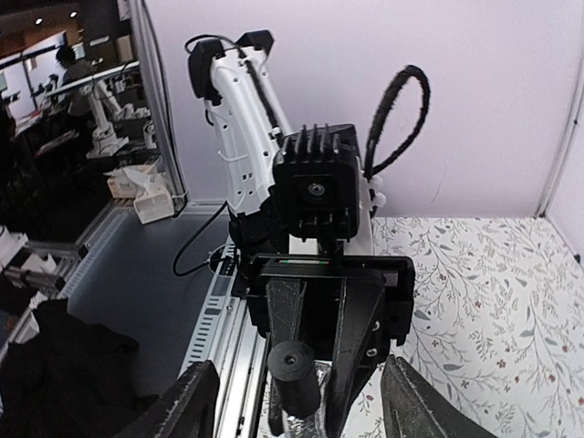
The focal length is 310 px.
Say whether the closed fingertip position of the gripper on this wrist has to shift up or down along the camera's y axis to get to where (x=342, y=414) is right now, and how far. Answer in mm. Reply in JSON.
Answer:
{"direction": "down", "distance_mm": 29}

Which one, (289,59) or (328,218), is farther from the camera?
(289,59)

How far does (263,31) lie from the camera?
0.326m

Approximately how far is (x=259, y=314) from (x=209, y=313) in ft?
1.233

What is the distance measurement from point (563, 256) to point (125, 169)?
1.172m

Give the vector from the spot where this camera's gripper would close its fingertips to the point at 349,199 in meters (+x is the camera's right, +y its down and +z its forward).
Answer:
(0.023, -0.060, 0.039)

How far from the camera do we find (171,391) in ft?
0.235

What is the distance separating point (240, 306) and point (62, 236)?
7.605 ft

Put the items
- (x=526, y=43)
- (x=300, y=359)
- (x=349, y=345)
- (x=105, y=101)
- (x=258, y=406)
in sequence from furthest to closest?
1. (x=105, y=101)
2. (x=526, y=43)
3. (x=258, y=406)
4. (x=349, y=345)
5. (x=300, y=359)

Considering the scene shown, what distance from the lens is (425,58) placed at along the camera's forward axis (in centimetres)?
54.9

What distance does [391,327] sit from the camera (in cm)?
17.5

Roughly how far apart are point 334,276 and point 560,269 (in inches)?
27.13

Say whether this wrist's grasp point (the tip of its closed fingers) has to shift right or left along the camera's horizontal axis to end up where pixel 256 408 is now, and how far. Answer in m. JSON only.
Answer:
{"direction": "left", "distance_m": 0.053}

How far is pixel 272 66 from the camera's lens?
0.597m

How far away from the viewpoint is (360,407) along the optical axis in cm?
37.3

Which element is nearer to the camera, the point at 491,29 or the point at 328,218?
the point at 328,218

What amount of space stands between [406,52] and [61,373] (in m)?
0.847

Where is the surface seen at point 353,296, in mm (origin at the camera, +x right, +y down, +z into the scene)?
(30, 39, 148)

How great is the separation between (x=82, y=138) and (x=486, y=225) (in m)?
3.330

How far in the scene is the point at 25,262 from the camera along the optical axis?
0.652 m

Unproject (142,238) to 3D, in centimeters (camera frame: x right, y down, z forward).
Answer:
(-37.1, 5.2, 70.6)

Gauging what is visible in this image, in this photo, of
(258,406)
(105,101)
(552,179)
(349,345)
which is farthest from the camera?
(105,101)

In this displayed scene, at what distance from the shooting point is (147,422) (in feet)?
0.190

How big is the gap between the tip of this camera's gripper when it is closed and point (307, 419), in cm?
2.7

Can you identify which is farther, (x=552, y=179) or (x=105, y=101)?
(x=105, y=101)

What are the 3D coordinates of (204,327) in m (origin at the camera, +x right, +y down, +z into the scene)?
(-0.153, 0.190, 0.501)

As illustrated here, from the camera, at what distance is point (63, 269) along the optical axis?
624mm
